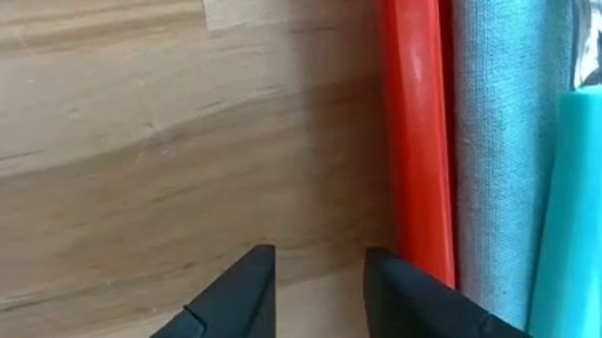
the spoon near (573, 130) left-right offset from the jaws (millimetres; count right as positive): 52
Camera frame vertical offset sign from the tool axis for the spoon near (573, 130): up
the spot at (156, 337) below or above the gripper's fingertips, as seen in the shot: below
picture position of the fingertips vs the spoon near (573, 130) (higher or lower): lower
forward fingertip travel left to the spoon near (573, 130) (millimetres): 10
